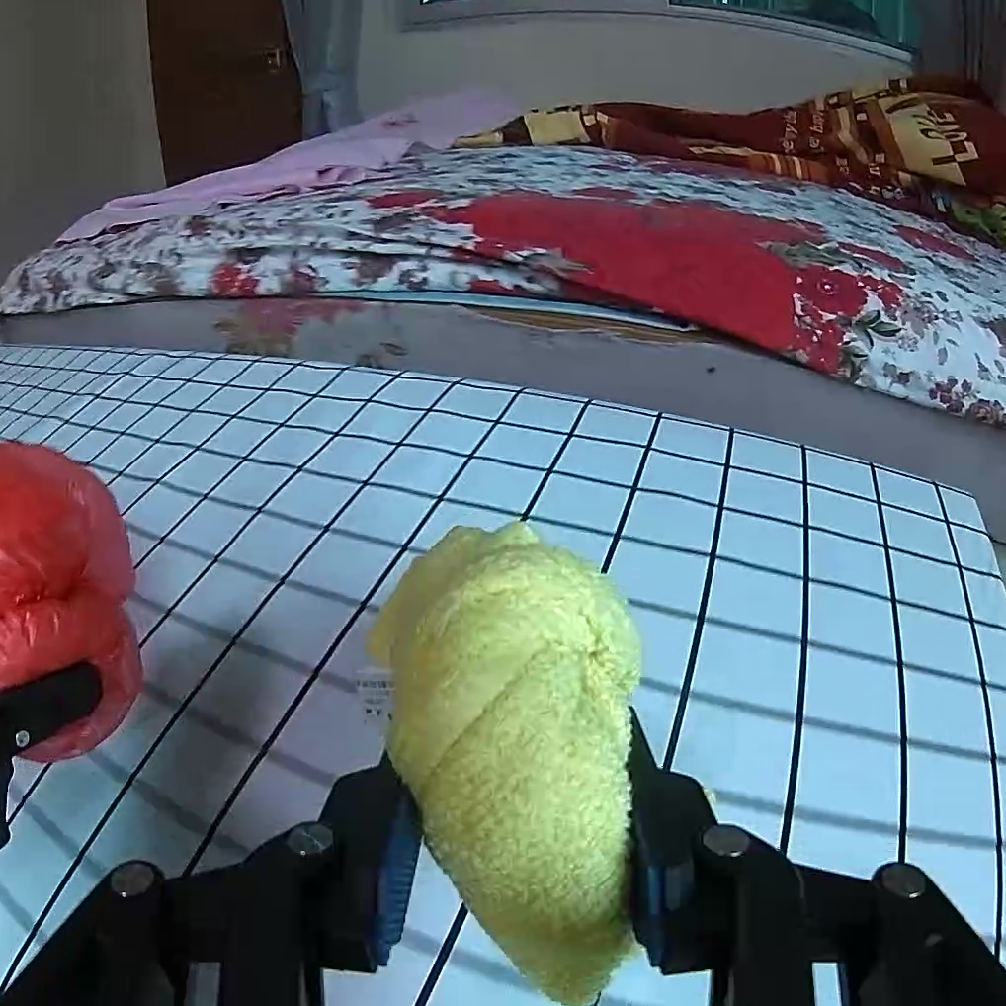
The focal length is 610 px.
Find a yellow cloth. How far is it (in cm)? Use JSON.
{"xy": [508, 646], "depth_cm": 9.8}
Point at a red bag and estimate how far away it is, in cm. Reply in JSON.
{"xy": [14, 557], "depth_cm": 12.6}
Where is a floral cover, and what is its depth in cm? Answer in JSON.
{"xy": [871, 294], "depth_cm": 34.2}
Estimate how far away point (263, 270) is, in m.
0.46
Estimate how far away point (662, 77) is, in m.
1.25
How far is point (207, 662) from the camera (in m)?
0.23
